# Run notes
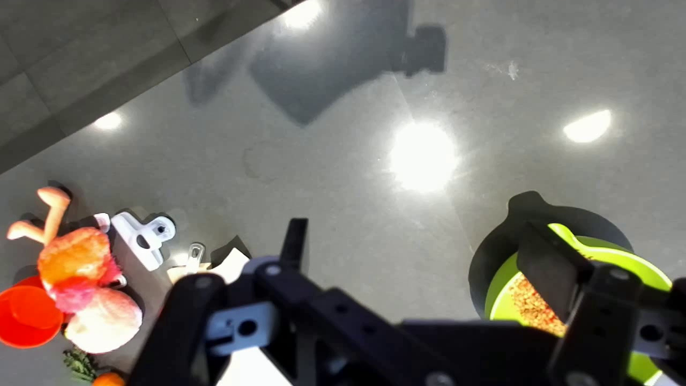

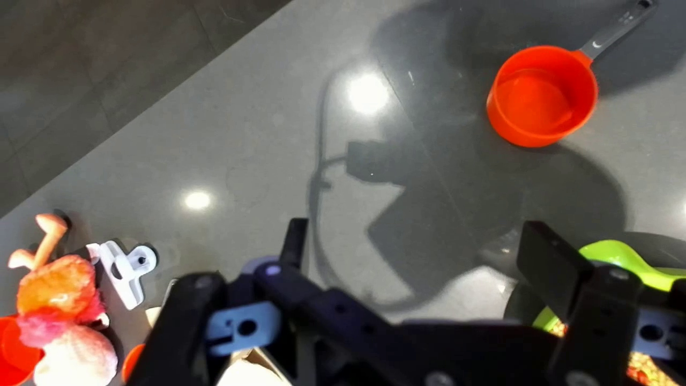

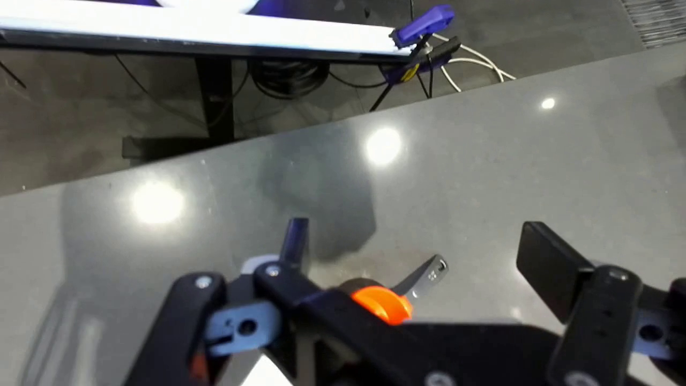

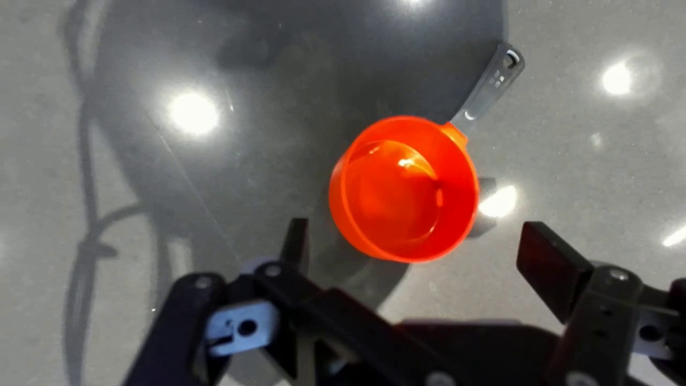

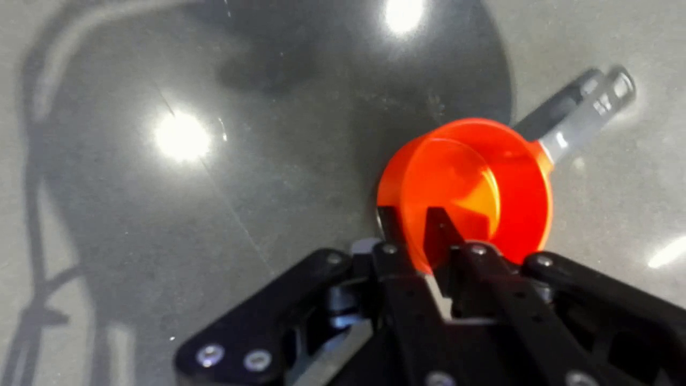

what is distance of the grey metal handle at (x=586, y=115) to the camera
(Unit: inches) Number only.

8.6

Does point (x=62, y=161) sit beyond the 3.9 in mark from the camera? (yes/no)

Yes

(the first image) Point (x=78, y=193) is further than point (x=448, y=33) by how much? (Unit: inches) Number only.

4.2

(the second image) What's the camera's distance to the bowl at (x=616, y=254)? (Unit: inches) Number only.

10.0

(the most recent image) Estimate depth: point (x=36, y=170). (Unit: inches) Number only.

7.5

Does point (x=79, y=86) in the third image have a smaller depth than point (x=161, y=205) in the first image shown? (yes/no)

No

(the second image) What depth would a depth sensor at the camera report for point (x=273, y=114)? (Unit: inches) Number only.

16.6

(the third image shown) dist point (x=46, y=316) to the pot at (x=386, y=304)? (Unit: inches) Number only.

11.2

